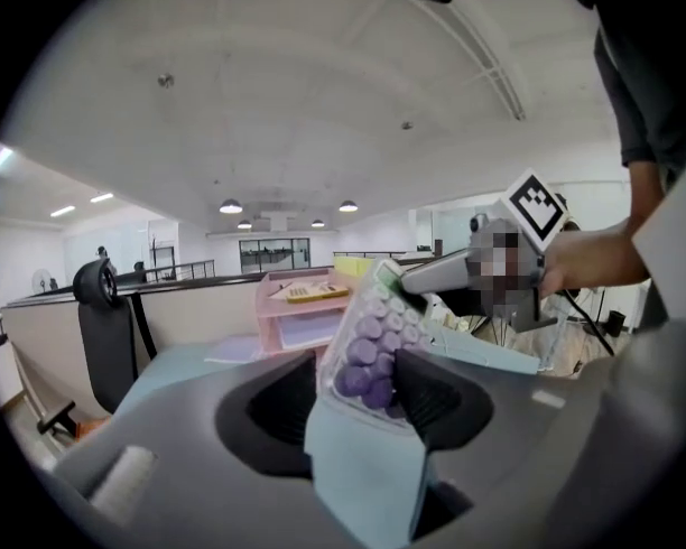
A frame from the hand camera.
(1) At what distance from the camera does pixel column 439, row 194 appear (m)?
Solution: About 3.22 m.
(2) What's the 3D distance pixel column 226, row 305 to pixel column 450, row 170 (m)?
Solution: About 4.24 m.
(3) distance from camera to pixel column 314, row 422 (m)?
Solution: About 0.30 m.
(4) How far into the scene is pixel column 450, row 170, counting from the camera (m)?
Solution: About 2.84 m.
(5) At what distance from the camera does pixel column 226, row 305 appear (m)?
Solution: About 0.64 m.
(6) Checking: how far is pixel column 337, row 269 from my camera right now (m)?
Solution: About 0.57 m.
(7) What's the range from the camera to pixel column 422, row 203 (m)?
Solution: About 3.69 m.
